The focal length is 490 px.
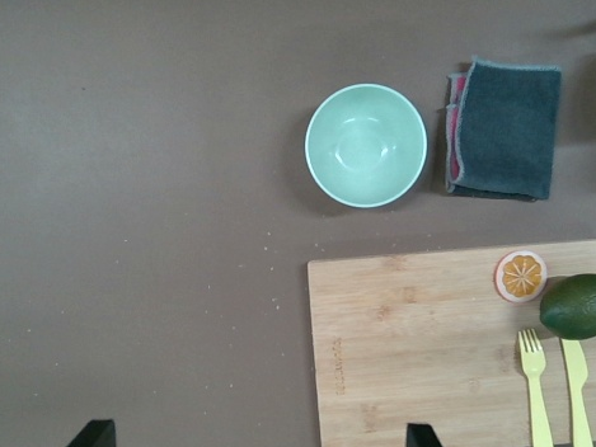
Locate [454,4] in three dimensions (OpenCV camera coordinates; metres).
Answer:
(0.164, -0.229, 0.528)

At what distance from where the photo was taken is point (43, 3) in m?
0.529

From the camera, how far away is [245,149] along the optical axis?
1.767 ft

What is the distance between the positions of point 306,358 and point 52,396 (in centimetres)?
30.1

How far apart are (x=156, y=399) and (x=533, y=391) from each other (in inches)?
16.98

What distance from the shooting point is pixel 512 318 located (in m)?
0.538

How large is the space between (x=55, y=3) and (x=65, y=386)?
16.66 inches

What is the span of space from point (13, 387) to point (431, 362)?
19.08 inches

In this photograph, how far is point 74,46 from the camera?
1.745 feet

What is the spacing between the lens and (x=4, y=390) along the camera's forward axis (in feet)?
1.835

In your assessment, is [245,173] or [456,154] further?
[245,173]

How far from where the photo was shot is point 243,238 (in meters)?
0.545

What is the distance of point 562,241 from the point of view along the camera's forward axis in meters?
0.535

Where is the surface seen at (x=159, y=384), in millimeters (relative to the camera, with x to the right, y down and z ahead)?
(-161, 186, 558)

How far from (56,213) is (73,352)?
160 mm

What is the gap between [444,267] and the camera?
534 mm

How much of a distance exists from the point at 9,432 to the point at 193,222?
337 millimetres

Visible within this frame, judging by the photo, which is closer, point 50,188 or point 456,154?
point 456,154

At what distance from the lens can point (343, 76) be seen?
20.99 inches

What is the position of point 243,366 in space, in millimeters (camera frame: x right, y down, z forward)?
(-63, 164, 556)
